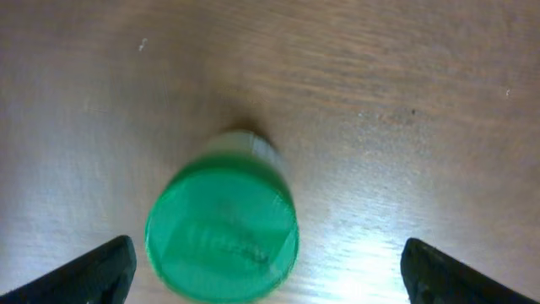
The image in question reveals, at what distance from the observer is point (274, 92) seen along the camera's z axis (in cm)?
18.1

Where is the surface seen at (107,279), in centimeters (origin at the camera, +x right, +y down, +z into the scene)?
(-4.7, 3.8, 8.0)

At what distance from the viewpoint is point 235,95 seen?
0.592ft

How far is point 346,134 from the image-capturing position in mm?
189

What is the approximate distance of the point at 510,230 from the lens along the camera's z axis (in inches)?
8.34

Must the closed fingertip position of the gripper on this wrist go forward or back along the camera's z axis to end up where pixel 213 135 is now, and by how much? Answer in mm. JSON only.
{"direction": "forward", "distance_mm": 91}

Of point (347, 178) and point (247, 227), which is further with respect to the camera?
point (347, 178)

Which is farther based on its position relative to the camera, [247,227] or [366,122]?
[366,122]

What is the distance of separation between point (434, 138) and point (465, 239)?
89 millimetres

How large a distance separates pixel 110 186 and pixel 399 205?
0.212 metres

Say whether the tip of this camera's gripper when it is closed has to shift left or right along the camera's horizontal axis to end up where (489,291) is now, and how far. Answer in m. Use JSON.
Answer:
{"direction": "right", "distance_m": 0.050}

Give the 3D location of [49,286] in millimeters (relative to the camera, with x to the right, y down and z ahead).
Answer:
(-49, 31, 61)

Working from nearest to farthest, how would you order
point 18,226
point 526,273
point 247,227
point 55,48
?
point 247,227 → point 55,48 → point 18,226 → point 526,273

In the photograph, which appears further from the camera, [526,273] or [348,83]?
[526,273]

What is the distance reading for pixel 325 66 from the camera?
177 millimetres

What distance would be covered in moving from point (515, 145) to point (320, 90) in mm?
148

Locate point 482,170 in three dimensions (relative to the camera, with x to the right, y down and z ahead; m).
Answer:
(0.157, 0.014, 0.199)

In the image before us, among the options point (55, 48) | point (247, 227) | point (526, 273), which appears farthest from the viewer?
point (526, 273)

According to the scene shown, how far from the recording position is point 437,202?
0.670 feet

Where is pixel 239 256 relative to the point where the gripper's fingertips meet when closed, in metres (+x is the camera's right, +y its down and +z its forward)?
(-0.011, 0.006, 0.012)

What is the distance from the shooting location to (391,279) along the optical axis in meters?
0.221

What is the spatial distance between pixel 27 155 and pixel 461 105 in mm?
301

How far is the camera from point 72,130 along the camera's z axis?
0.602ft

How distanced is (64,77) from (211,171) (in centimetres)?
14.1

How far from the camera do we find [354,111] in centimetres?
18.5

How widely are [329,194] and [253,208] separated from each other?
10.9 centimetres

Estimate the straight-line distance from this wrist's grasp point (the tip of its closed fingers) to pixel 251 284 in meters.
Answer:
0.024
